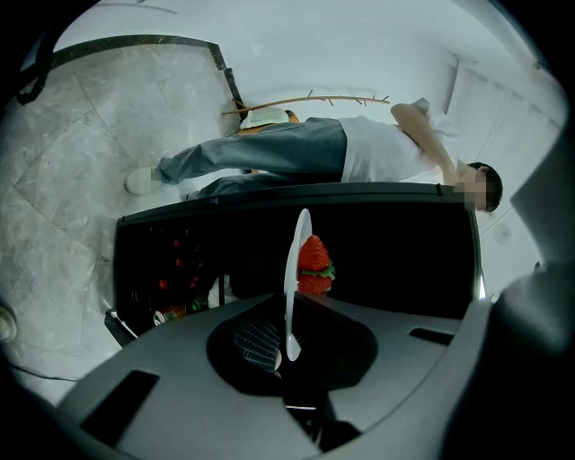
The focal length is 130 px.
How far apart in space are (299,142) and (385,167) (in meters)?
0.237

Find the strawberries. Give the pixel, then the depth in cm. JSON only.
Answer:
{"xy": [314, 264], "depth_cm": 12.2}

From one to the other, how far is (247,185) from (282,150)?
26.3 cm

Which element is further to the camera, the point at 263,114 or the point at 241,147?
the point at 263,114

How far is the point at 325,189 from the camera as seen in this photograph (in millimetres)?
183

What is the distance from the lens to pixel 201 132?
756mm

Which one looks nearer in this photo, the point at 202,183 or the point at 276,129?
the point at 276,129

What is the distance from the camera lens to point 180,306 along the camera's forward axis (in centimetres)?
31.3

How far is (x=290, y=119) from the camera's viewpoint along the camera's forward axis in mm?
1160

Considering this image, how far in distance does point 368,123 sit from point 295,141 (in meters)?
0.215

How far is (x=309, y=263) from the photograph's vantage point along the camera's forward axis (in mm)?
122

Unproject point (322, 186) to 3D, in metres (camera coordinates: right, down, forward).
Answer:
(0.051, -0.057, 0.184)

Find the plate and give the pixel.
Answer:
(293, 260)

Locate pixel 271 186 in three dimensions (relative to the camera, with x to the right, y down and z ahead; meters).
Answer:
(-0.057, -0.154, 0.502)

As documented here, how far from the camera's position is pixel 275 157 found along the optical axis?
348mm

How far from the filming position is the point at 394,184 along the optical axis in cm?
16.5

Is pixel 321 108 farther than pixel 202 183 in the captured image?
Yes

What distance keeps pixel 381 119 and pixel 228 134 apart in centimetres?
170.4

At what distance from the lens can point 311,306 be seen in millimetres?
78
